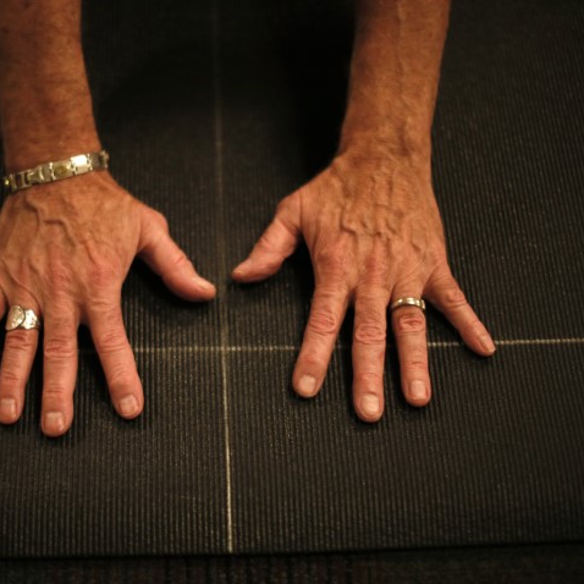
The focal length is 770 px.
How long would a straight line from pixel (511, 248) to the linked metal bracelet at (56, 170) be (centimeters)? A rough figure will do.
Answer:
32 centimeters.
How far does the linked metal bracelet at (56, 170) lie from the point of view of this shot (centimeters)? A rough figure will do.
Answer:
52 centimeters.
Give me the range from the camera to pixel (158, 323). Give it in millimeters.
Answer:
531 millimeters.
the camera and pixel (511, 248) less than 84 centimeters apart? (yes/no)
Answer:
Yes.
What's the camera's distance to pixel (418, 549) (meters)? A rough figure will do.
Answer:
0.49 meters.
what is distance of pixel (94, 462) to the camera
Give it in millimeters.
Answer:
497 millimeters.
